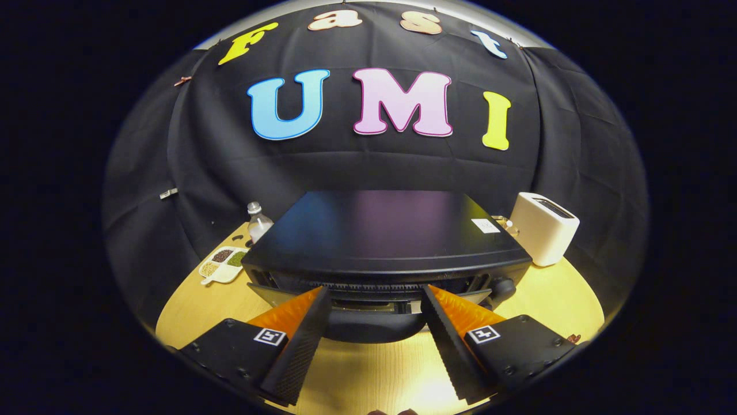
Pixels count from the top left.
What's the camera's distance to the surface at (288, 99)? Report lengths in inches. It's about 19.8 inches away.
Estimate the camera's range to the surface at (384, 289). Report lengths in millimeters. It's about 160 millimeters away.
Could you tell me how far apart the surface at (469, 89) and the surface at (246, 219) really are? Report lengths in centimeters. Around 111.2 centimeters, point to point.
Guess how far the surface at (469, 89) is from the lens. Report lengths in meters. The depth is 0.517 meters.
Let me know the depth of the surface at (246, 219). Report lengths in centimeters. I'd say 67.2 centimeters.
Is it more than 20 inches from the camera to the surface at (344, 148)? yes
